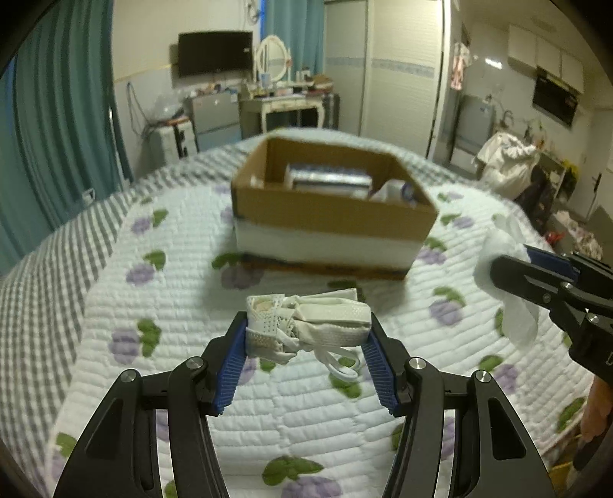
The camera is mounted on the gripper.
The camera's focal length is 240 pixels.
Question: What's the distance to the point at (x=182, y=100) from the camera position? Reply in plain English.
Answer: The picture puts the point at (x=182, y=100) at a depth of 130.1 centimeters.

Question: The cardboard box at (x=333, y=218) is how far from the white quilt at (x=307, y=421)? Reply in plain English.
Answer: distance from the white quilt at (x=307, y=421) to the cardboard box at (x=333, y=218) is roughly 19.0 centimeters

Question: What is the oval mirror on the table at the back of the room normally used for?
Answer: It is normally used for looking at yourself while grooming or putting on makeup.

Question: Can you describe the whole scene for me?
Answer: A gripper is holding a bundle of cream fabric above a bed covered with a quilted, flower-patterned spread. An open box with a few items in it sits on the bed, and a second gripper reaches in from the right. Behind the bed are curtains, wall-mounted screens, a small table with a mirror and other household items.

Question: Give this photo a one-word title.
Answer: Bedroom

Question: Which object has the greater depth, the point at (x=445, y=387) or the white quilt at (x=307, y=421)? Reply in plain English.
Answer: For the point at (x=445, y=387) versus the white quilt at (x=307, y=421), the deeper object is the white quilt at (x=307, y=421).

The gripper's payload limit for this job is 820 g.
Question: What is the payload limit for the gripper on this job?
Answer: The gripper's payload limit is 820 g.

